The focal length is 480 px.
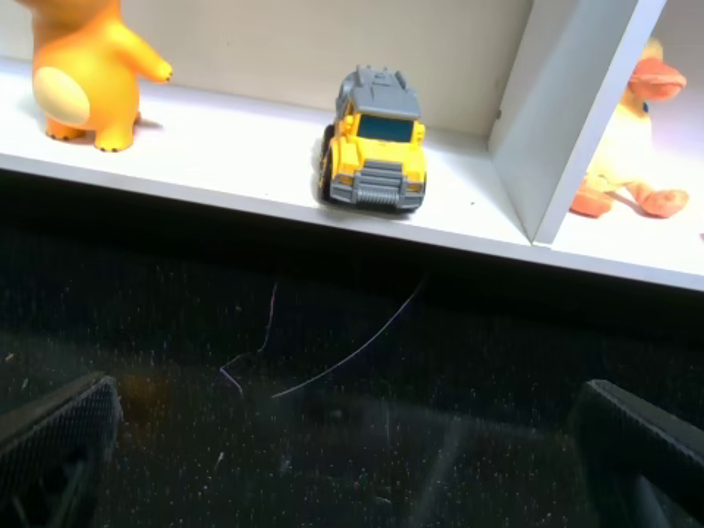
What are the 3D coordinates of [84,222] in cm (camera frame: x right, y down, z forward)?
(-23.3, -3.6, 39.6)

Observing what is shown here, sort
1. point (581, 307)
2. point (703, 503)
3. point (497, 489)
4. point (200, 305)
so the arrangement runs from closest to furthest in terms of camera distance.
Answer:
point (703, 503)
point (497, 489)
point (200, 305)
point (581, 307)

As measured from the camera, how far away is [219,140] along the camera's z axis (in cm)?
35.7

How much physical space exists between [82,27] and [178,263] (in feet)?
0.571

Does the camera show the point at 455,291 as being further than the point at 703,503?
Yes

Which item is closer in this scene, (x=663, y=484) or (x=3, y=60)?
(x=663, y=484)

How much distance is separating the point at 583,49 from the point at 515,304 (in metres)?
0.200

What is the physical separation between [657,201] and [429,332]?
19.1 centimetres

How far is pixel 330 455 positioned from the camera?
25.5cm

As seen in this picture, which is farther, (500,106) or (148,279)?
(500,106)

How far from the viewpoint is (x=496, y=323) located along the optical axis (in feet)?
1.235

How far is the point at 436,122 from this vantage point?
45.8 cm

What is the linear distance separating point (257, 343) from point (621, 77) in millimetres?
256

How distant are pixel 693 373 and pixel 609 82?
243 mm

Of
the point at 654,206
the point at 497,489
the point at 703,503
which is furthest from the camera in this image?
the point at 654,206

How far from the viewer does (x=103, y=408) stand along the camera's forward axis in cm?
9.3

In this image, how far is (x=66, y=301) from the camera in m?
0.314

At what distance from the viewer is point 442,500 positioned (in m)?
0.246

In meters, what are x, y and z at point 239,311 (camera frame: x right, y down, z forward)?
(-0.081, 0.034, 0.336)

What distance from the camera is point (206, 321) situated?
321 millimetres

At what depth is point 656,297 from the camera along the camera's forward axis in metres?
0.451

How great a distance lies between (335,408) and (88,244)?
24.5cm

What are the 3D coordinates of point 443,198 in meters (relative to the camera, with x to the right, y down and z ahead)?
(0.063, -0.045, 0.334)
